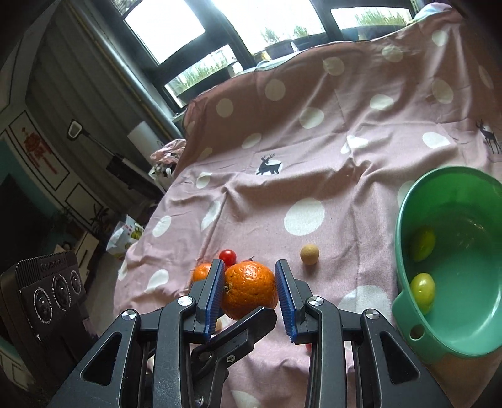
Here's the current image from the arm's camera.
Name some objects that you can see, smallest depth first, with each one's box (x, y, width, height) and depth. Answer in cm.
- small tan ball: [300, 244, 19, 22], 23.5 cm
- red cherry tomato: [218, 249, 19, 19], 30.0 cm
- pink plastic bag: [150, 139, 36, 25], 77.2 cm
- white paper roll: [127, 121, 37, 43], 102.4 cm
- potted green plant: [169, 61, 61, 43], 110.4 cm

